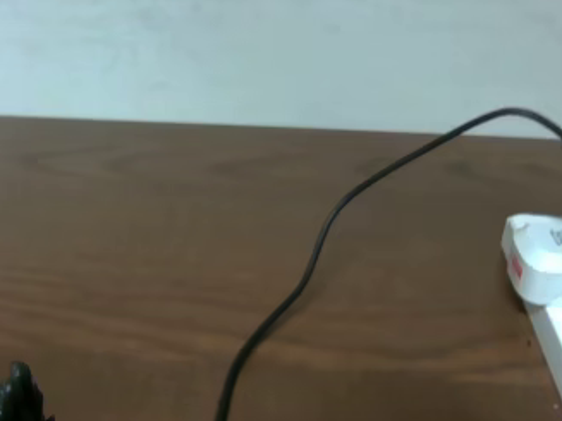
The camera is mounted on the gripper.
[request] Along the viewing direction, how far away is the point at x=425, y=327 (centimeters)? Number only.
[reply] 34.6
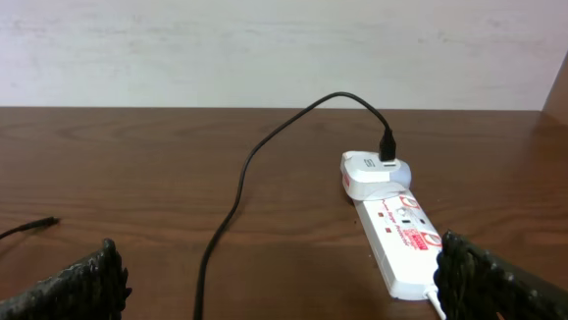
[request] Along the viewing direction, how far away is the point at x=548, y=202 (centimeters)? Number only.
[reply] 39.3
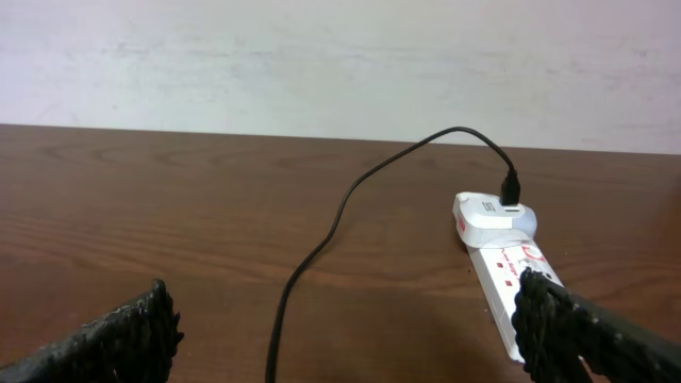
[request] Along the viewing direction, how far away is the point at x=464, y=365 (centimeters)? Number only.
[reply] 25.5
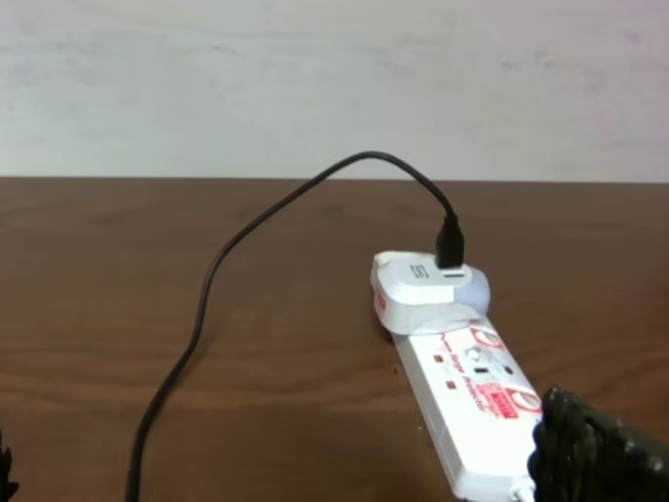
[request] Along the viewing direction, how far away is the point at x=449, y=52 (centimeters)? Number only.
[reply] 58.4
